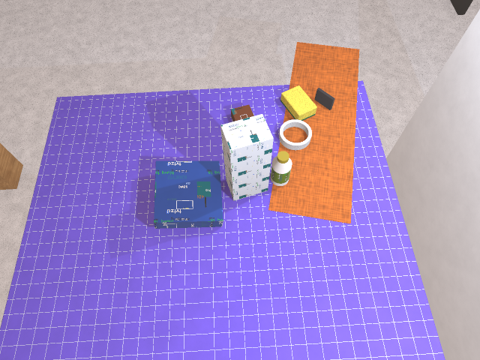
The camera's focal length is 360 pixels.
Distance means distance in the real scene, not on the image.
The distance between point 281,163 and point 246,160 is 14 centimeters.
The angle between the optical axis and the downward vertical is 29 deg.
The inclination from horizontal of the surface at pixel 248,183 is 90 deg.
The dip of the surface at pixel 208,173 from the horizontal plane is 9 deg.
